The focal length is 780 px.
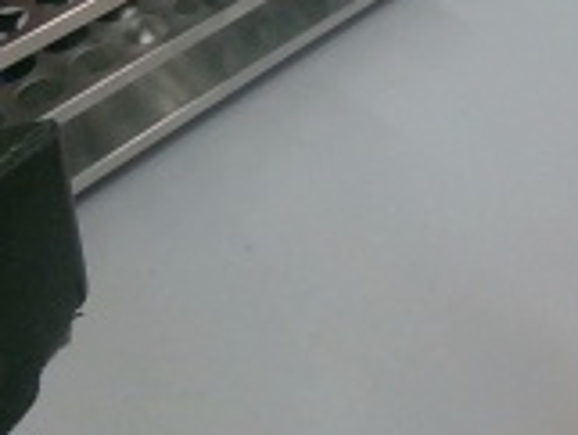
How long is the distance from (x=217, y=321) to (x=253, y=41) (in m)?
0.126

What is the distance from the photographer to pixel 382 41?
34.2cm

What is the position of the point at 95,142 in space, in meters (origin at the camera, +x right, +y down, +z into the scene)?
(-0.072, -0.029, 0.309)

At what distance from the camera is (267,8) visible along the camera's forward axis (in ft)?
1.071

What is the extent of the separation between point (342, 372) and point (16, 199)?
17.2 centimetres

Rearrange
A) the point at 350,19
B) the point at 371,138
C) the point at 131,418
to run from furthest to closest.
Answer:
the point at 350,19 → the point at 371,138 → the point at 131,418

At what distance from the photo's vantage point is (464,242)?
0.851 ft

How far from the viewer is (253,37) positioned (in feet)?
1.074

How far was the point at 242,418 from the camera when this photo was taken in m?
0.237

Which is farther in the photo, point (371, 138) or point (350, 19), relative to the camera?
point (350, 19)

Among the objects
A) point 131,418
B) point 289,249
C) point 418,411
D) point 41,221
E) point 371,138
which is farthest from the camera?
point 371,138

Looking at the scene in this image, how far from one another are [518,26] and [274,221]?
0.142m

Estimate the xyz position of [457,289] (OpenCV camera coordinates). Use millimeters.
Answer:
(54, 23, 248)

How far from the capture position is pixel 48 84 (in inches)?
11.54

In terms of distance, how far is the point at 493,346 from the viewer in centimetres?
23.1

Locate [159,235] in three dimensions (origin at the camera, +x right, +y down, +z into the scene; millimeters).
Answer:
(-45, 6, 294)

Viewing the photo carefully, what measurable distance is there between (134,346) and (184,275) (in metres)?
0.030

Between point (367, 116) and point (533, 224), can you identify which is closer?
point (533, 224)

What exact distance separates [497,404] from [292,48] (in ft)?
0.597

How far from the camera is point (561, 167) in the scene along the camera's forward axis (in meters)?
0.270

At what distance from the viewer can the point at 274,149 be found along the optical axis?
311 mm

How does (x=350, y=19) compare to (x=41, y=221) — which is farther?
(x=350, y=19)

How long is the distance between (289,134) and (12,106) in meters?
0.100
